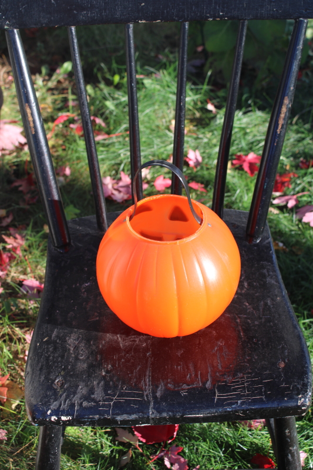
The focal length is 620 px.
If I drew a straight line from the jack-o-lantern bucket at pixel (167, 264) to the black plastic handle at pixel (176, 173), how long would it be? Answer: Straight line: 127 mm.
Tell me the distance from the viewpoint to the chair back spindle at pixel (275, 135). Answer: Roughly 1022 mm from the viewpoint.
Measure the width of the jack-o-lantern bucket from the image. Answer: Just about 204 mm.
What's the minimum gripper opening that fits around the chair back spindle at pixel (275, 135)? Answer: roughly 27 mm
